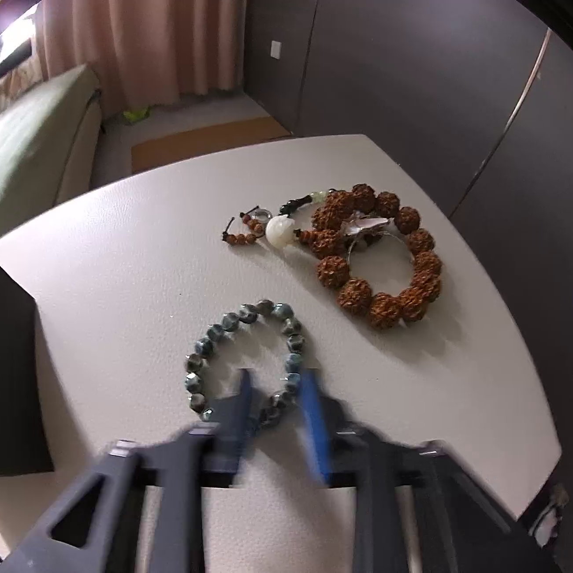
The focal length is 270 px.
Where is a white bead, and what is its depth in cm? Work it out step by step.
Location: (280, 227)
Endpoints: (280, 215), (280, 248)
Apparent size = 248 − 215 = 33 px
Actual size ≈ 1.8 cm
Distance = focal length × actual size / apparent size = 270 × 1.8 / 33 = 14.7 cm
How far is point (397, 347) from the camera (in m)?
0.138
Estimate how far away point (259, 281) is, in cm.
14.9
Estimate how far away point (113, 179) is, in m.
0.815
